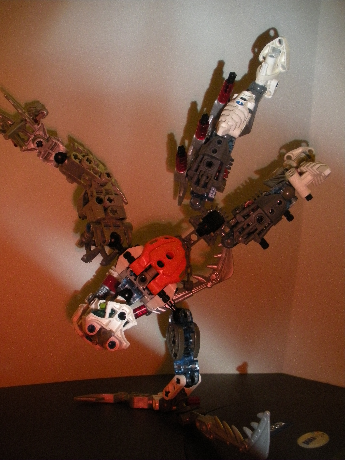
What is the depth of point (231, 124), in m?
0.320
